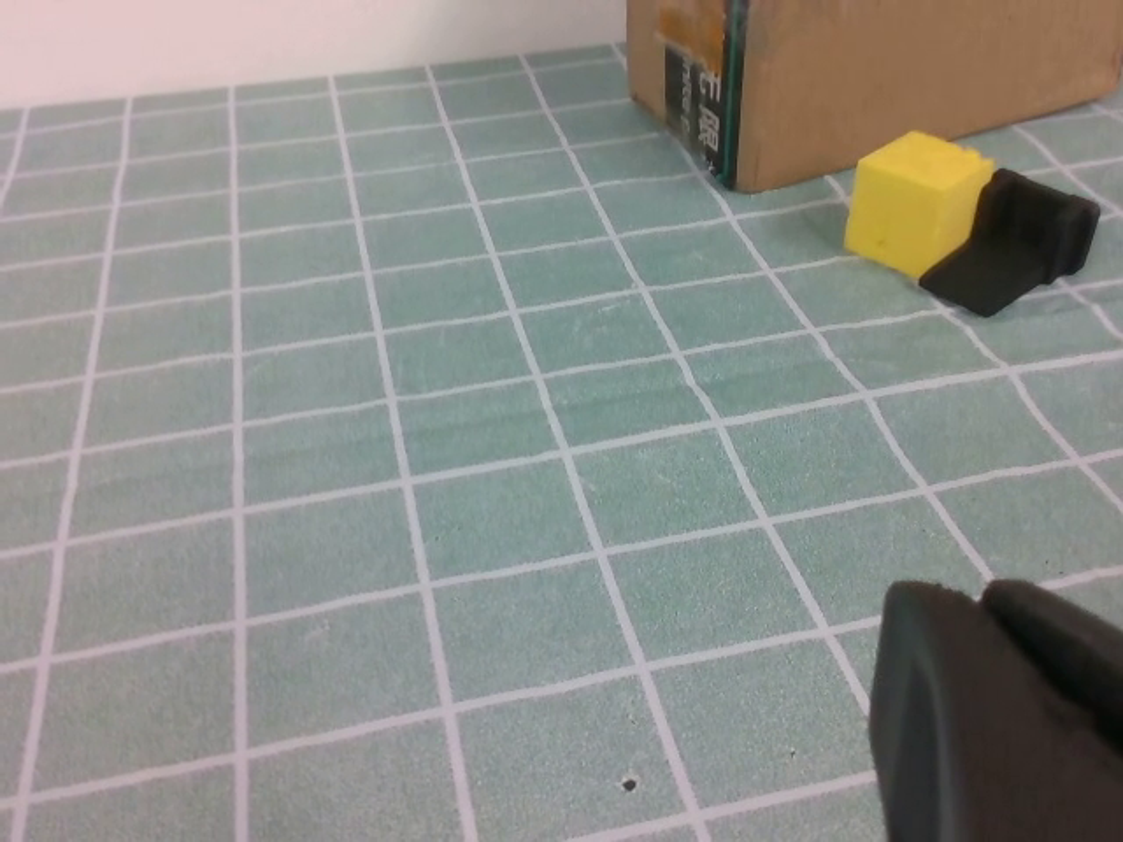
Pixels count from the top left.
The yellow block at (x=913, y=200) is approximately 4.4cm in width.
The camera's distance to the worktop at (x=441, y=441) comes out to 34.1cm.
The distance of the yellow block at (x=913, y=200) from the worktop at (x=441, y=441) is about 19.2cm.
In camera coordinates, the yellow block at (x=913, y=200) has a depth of 38.4cm.
